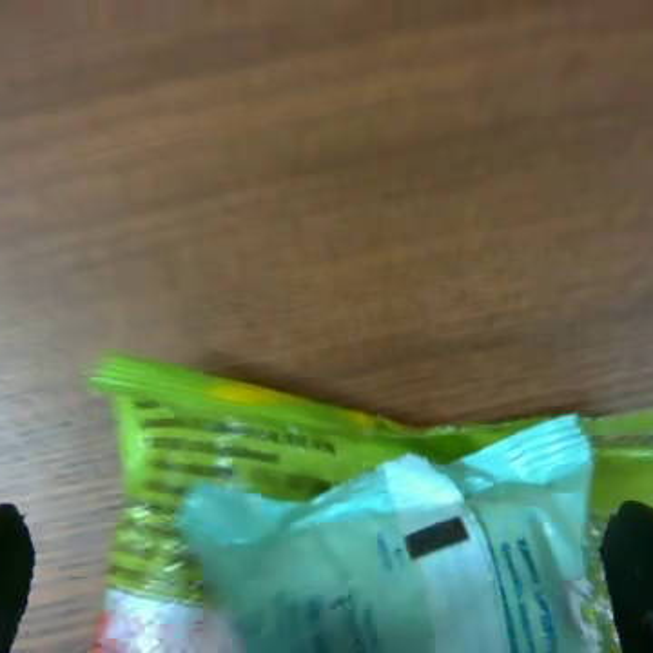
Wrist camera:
(1) If you numbered the green packet seen at (213, 428) and the pale white-and-blue plastic snack packet seen at (425, 561) from right to left, which would get number 1: the pale white-and-blue plastic snack packet seen at (425, 561) or the green packet seen at (213, 428)?
A. the green packet B. the pale white-and-blue plastic snack packet
Solution: B
(2) Pushed sideways the long way to the frame's border, which border does the green packet seen at (213, 428) hit, right or left?
A. left B. right
Solution: B
(3) Facing the same way as the lens, would the pale white-and-blue plastic snack packet seen at (425, 561) be off to your left or right?
A. left B. right
Solution: B
